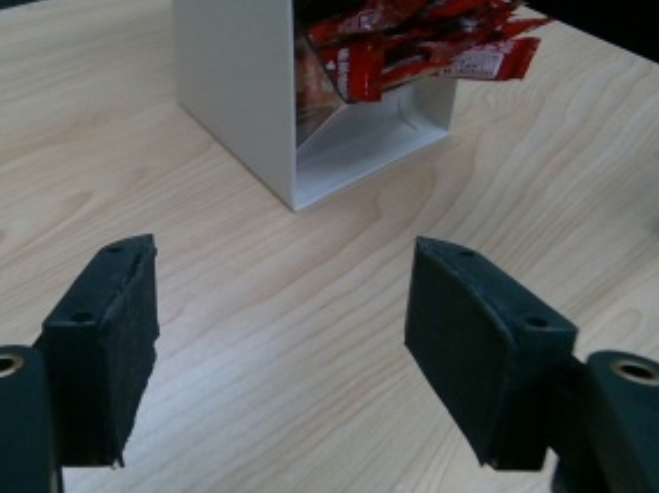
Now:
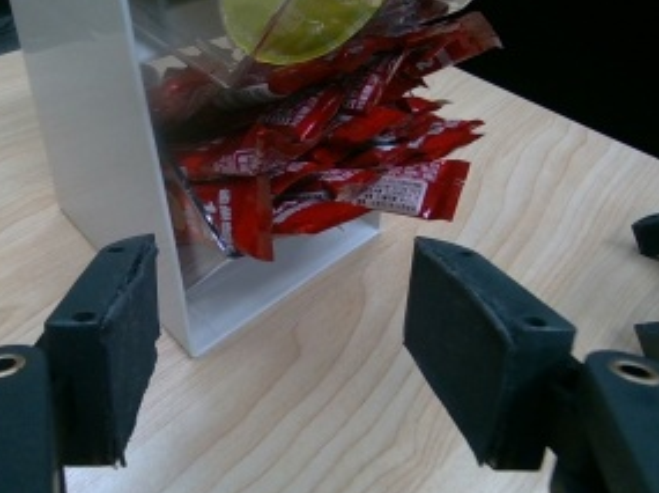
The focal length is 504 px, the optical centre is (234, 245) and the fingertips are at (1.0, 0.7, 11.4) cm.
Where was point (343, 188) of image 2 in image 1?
[436, 53]
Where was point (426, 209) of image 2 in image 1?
[502, 73]
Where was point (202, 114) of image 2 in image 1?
out of view
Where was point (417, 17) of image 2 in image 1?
out of view
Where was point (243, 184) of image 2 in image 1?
[361, 42]
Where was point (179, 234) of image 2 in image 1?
[299, 96]
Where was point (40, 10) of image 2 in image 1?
out of view
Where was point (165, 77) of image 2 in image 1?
out of view
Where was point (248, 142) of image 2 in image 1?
[370, 4]
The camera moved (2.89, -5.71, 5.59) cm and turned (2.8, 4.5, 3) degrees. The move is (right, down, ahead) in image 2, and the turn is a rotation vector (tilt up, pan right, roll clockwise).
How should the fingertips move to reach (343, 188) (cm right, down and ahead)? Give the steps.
Match in image 1: (436, 53)
Lens distortion: small
With the camera's turn undone = (436, 53) rotated by (-2.8, -4.5, -3) degrees = (379, 77)
Parallax in y = 77 − 188 = -111 px
Pixels from centre = 77 − 245 = -168 px
Depth = (focal length × move down − pixels from centre × move ahead) ÷ parallax = (504 × (-5.71) − (-168) × 5.59) ÷ (-111) = (-2877.84 − (-939.12)) ÷ (-111) = -1938.72 ÷ (-111) = 17.5 cm
Right of the camera = (x − centre x) × depth ÷ focal length = (343 − 234) × 17.5 ÷ 504 = 3.8 cm
Down from the camera = (y − centre y) × depth ÷ focal length = (188 − 245) × 17.5 ÷ 504 = -2.0 cm
From the fingertips = (right, down, depth) − fingertips = (3.8, -2.0, 17.5) − (1.0, 0.7, 11.4) = (2.8, -2.7, 6.1) cm
Between the fingers? no
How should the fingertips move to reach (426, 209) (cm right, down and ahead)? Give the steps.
Match in image 1: (502, 73)
Lens distortion: small
With the camera's turn undone = (502, 73) rotated by (-2.8, -4.5, -3) degrees = (441, 94)
Parallax in y = 94 − 209 = -115 px
Pixels from centre = 94 − 245 = -151 px
Depth = (focal length × move down − pixels from centre × move ahead) ÷ parallax = (504 × (-5.71) − (-151) × 5.59) ÷ (-115) = (-2877.84 − (-844.09)) ÷ (-115) = -2033.75 ÷ (-115) = 17.7 cm
Right of the camera = (x − centre x) × depth ÷ focal length = (426 − 234) × 17.7 ÷ 504 = 6.7 cm
Down from the camera = (y − centre y) × depth ÷ focal length = (209 − 245) × 17.7 ÷ 504 = -1.3 cm
From the fingertips = (right, down, depth) − fingertips = (6.7, -1.3, 17.7) − (1.0, 0.7, 11.4) = (5.7, -2.0, 6.3) cm
Between the fingers? no
